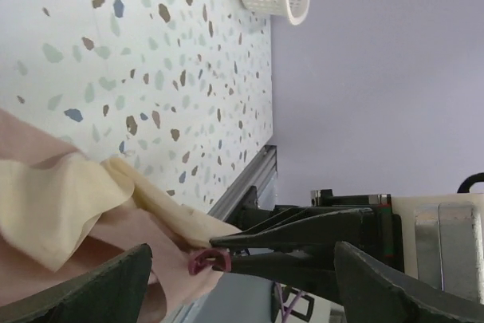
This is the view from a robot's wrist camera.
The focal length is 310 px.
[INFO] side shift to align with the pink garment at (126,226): Left by 83mm
